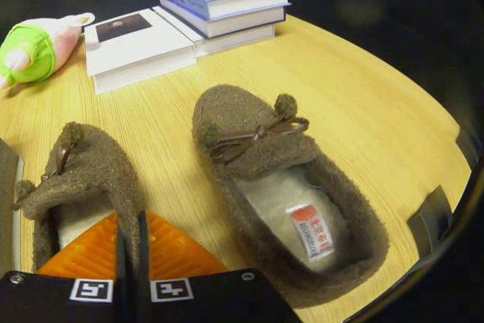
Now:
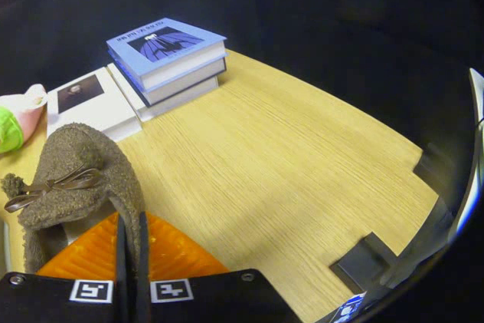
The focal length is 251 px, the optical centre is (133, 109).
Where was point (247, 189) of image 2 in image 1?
[319, 130]
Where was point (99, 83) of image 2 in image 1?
[144, 19]
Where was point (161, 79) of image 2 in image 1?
[226, 10]
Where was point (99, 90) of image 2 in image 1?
[146, 25]
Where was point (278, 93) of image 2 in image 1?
[334, 50]
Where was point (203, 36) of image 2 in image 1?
out of view
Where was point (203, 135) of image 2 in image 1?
[265, 74]
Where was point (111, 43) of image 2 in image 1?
out of view
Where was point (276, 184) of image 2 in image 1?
[346, 129]
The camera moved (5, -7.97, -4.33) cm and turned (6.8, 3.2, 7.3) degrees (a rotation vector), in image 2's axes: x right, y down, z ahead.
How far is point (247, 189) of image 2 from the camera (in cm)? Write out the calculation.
In image 1: (319, 130)
Lens distortion: too large to triangulate
Depth ~ 25.6 cm
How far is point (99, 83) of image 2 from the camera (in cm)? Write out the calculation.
In image 1: (144, 19)
Lens distortion: too large to triangulate
Depth ~ 54.4 cm
